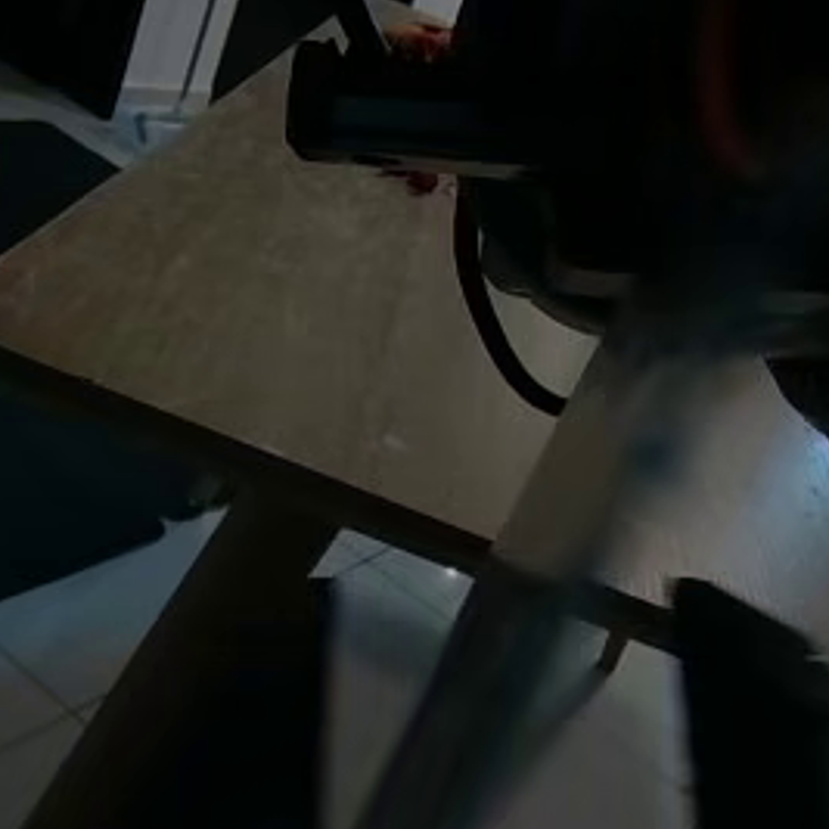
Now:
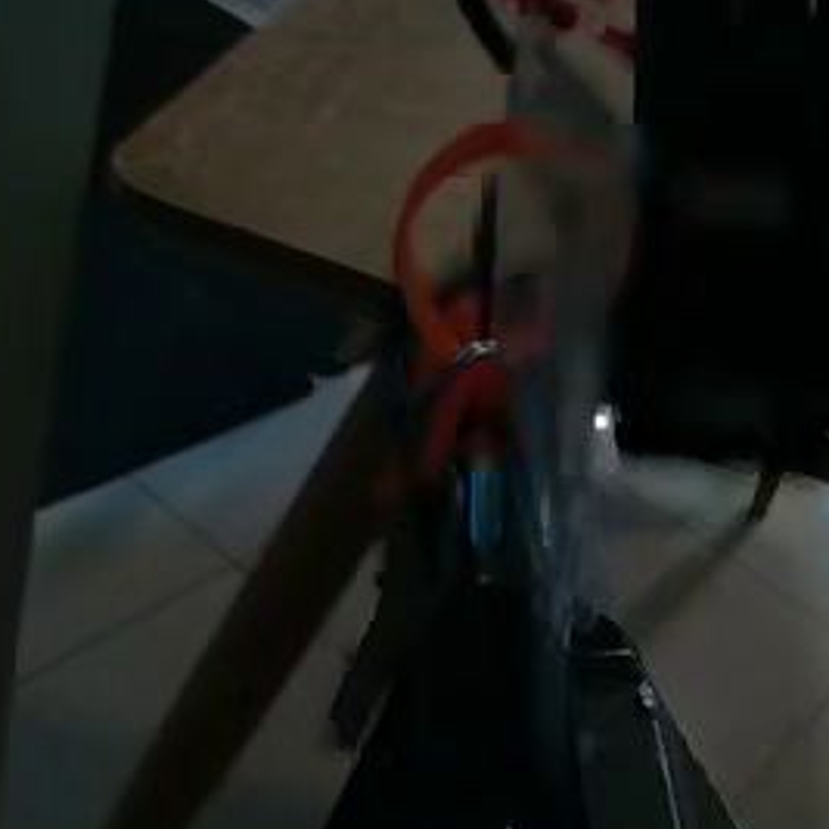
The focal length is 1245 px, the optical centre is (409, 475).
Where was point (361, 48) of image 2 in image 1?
[222, 200]
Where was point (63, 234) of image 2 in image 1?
out of view
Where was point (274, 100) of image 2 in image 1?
[129, 248]
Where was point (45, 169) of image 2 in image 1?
out of view
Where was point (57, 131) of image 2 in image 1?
out of view
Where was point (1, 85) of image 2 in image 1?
out of view
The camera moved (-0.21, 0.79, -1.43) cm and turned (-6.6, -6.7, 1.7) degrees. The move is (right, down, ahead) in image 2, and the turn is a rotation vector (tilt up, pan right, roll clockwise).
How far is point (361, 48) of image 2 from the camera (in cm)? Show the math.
Same point in image 1: (222, 200)
Lens distortion: small
Without the rotation = (222, 200) rotated by (6.6, 6.7, -1.7) degrees = (355, 53)
Parallax in x = 355 − 361 = -6 px, too small to triangulate
Depth by eye ≈ 56.5 cm
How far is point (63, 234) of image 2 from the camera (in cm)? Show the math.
Same point in image 1: out of view, so can't triangulate
Depth by eye ≈ 41.8 cm
